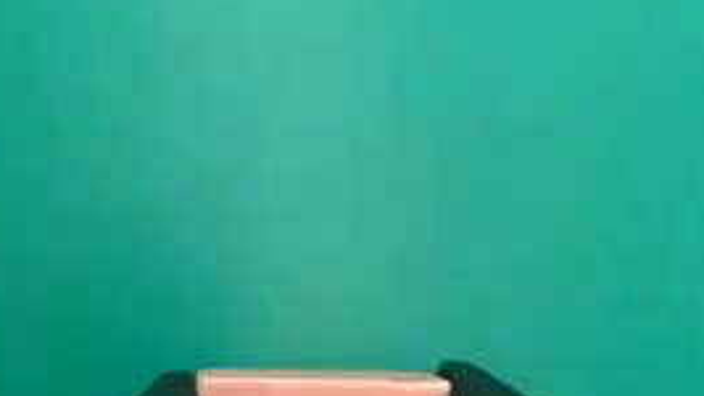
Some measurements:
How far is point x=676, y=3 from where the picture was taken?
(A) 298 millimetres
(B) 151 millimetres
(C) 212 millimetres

(B) 151 millimetres

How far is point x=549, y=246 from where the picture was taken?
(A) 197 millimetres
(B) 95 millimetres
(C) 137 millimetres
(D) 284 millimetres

(C) 137 millimetres

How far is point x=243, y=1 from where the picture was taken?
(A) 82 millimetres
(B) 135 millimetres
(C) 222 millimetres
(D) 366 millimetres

(B) 135 millimetres

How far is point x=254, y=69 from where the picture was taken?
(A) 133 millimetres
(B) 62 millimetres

(A) 133 millimetres

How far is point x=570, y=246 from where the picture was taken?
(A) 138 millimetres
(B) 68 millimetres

(A) 138 millimetres

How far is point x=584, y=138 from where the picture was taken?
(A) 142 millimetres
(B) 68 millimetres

(A) 142 millimetres

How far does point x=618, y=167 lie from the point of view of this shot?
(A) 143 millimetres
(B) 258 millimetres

(A) 143 millimetres

